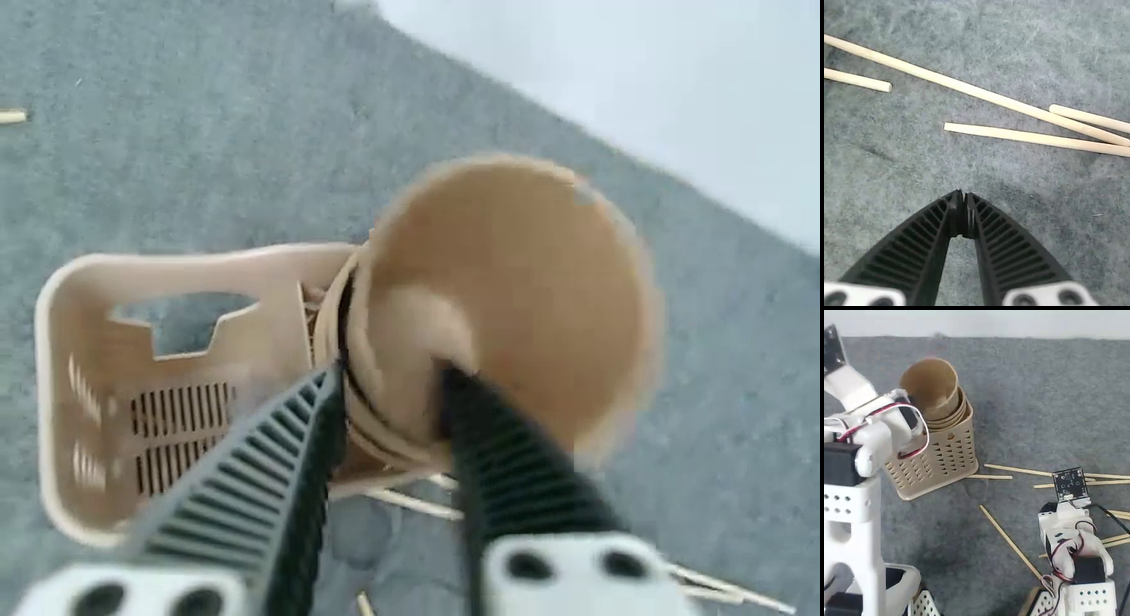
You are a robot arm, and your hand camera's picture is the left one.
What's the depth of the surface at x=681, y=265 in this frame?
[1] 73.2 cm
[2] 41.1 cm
2
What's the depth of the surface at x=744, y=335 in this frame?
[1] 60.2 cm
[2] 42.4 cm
2
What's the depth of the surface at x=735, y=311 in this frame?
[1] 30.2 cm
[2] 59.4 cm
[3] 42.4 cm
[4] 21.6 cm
3
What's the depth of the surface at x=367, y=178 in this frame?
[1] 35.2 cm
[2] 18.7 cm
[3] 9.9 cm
1
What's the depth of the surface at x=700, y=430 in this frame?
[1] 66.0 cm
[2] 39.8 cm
2
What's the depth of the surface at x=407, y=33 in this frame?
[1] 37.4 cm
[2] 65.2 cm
1
